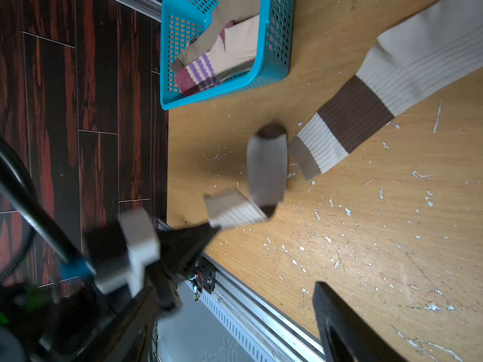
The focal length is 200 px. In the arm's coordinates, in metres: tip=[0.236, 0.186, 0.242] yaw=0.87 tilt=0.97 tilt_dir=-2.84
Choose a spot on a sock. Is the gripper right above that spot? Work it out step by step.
Sock: at (460, 34)
Spot straight below the gripper: (382, 225)
Offset right in the image ≈ 0.061 m
Offset up in the image ≈ 0.182 m
Image right, in the arm's axes = (cos(yaw), sin(yaw)) = (cos(0.87), sin(0.87)) = (0.645, 0.764)
Image up, in the arm's axes = (-sin(yaw), cos(yaw)) = (-0.764, 0.645)
Move = offset right × image right + offset up × image up = 0.061 × (0.645, 0.764) + 0.182 × (-0.764, 0.645) = (-0.100, 0.164) m
Goal = tip + move = (0.236, 0.186) + (-0.100, 0.164) = (0.136, 0.350) m
Distance to move = √((-0.100)² + 0.164²) = 0.192 m
Lined up (within 0.02 m)? 0.192 ≥ 0.02, so no
